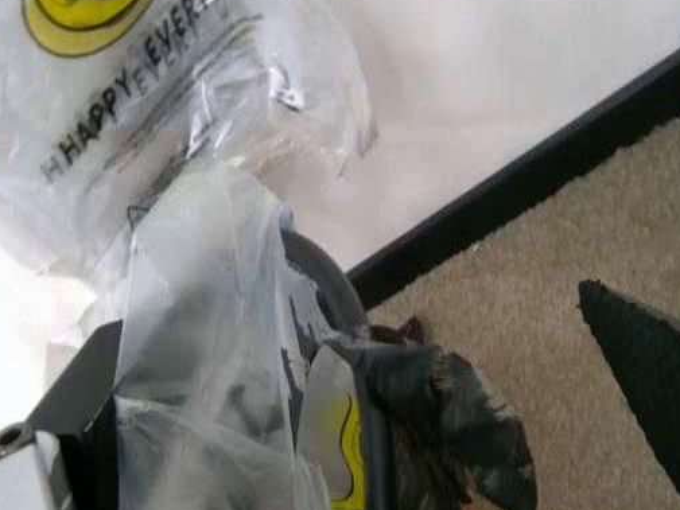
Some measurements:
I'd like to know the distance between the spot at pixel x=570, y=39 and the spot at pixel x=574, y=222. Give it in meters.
0.126
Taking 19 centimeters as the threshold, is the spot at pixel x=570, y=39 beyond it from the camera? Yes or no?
yes
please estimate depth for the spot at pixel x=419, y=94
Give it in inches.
15.5
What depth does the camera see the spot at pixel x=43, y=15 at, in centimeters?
30.3
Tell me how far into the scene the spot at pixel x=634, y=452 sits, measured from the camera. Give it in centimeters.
30.3
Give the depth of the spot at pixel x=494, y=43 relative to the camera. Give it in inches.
14.6
